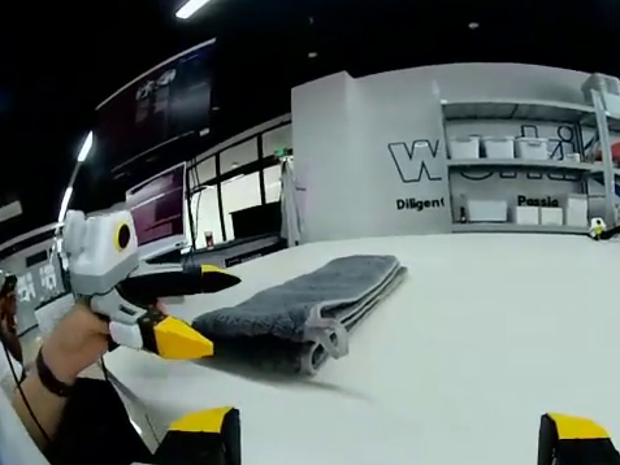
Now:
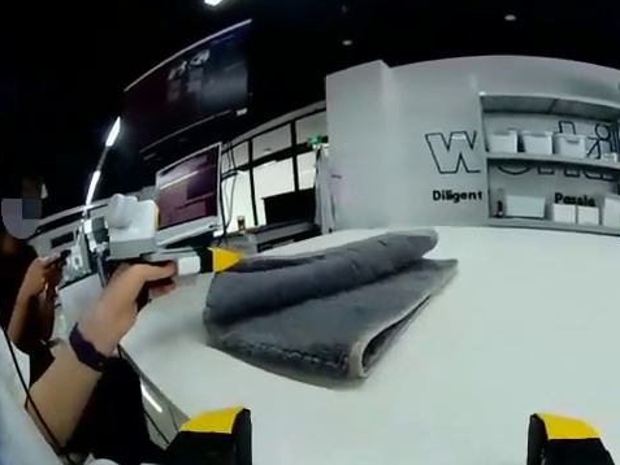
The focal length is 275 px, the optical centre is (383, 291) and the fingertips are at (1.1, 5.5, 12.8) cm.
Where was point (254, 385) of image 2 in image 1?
[231, 391]
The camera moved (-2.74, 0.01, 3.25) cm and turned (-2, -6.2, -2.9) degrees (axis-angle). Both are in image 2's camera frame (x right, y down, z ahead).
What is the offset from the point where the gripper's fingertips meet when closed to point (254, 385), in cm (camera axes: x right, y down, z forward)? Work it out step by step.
Match in image 1: (231, 391)
Lens distortion: too large to triangulate
Depth by eye ≈ 19.4 cm
Right of the camera ≈ -10.4 cm
Down from the camera ≈ 7.6 cm
From the fingertips = (right, down, depth) − fingertips = (-10.4, 7.6, 19.4) − (1.1, 5.5, 12.8) = (-11.5, 2.1, 6.6) cm
Between the fingers? no
